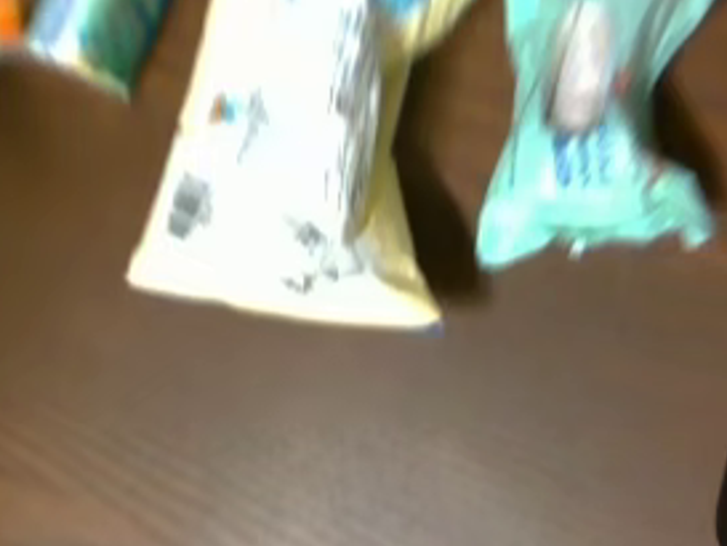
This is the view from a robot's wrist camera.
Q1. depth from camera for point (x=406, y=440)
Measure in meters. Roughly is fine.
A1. That's 0.34 meters.

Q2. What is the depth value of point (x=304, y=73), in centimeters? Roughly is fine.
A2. I'd estimate 30 centimeters.

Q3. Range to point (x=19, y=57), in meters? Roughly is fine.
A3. The depth is 0.41 meters.

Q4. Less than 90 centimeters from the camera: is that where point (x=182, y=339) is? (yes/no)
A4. Yes

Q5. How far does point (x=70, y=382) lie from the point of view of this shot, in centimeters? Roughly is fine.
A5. Its depth is about 39 centimeters.

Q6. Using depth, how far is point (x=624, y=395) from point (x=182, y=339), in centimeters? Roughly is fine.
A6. It's about 18 centimeters.

